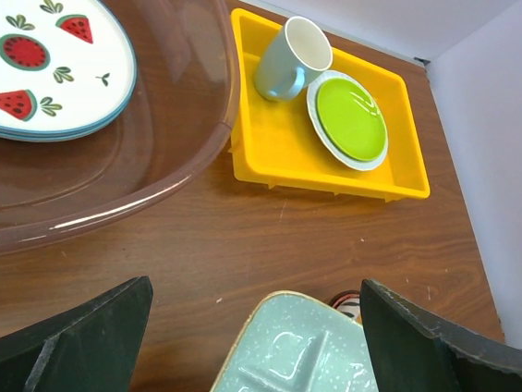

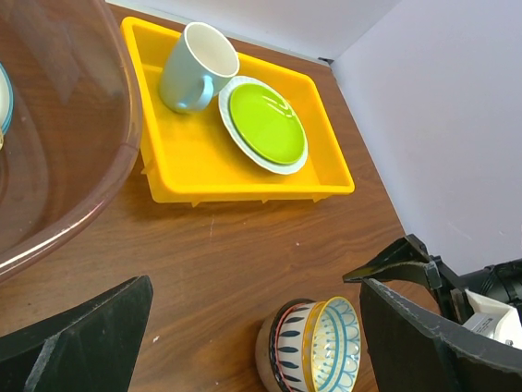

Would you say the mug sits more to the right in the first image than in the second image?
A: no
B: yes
B: yes
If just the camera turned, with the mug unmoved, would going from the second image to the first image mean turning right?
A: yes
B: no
B: no
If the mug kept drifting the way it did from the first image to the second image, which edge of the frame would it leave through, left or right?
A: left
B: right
A: left
